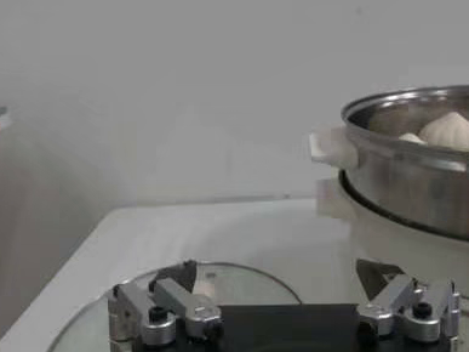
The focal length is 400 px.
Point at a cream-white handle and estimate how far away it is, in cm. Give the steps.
Pixel: (332, 151)
Edge pixels: (310, 148), (355, 148)
Size in the image = 355 - 310 = 45 px
True size ≈ 4.4 cm
Distance from the camera = focal length * true size / size in the image = 400 * 4.4 / 45 = 39.1 cm
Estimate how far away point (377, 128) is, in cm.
49.2
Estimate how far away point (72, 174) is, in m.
0.78
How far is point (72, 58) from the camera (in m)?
0.70
